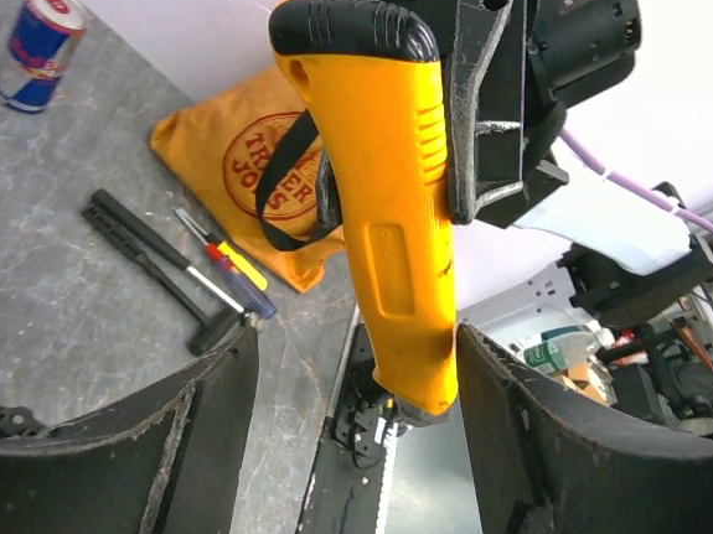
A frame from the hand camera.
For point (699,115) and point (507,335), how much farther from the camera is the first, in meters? 0.121
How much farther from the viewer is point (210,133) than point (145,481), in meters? 0.545
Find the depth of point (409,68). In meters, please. 0.105
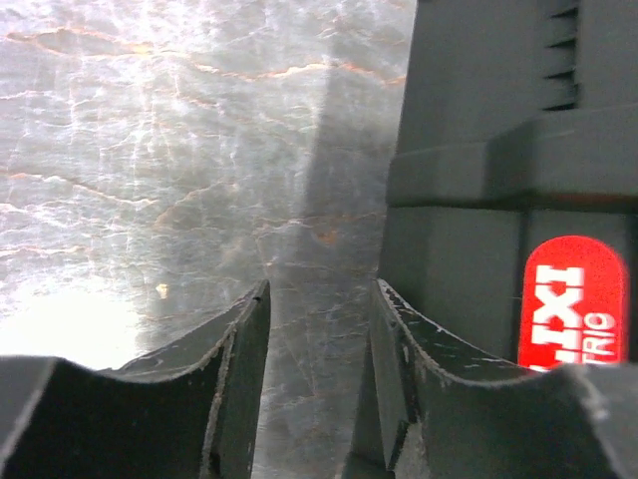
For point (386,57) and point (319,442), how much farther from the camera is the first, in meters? 0.060
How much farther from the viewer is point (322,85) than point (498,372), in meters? 0.249
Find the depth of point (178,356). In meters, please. 0.080
